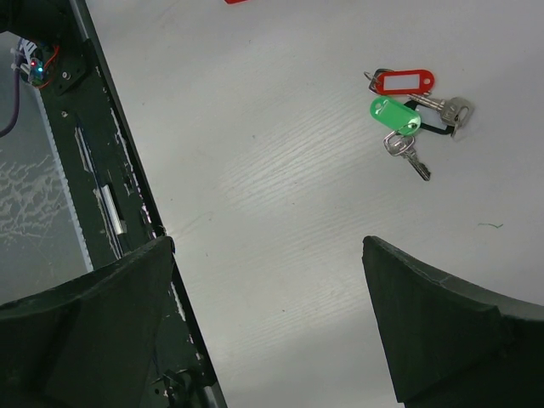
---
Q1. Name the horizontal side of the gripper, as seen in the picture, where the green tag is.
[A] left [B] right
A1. B

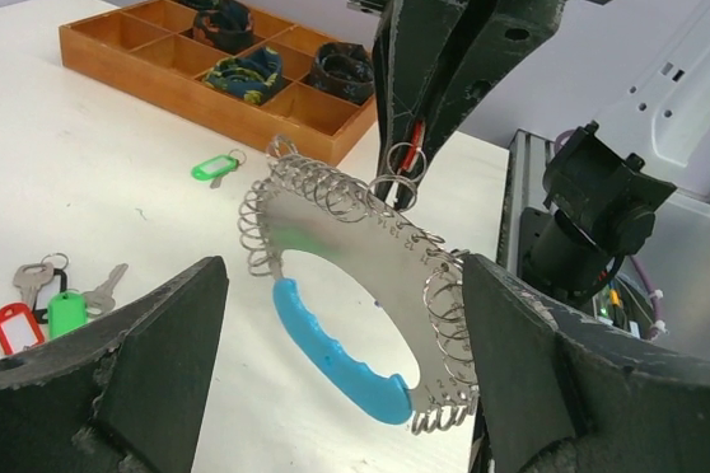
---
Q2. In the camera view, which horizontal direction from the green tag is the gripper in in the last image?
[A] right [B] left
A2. A

